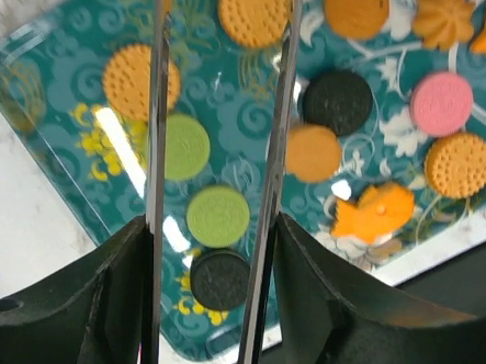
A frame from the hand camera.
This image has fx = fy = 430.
The forward distance from the fingertips along the gripper's axis to the round orange cookie at <458, 160> is 11.7 centimeters.
From the end effector fingertips to the teal tray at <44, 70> it is 18.7 centimeters.
The lateral correction needed for the patterned round cookie at <253, 1> is to the right.
The remaining forward travel before the fingers are even with the patterned round cookie at <253, 1> is 16.9 centimeters.
To bring the tool in line with the round orange cookie at <458, 160>, nudge it right.
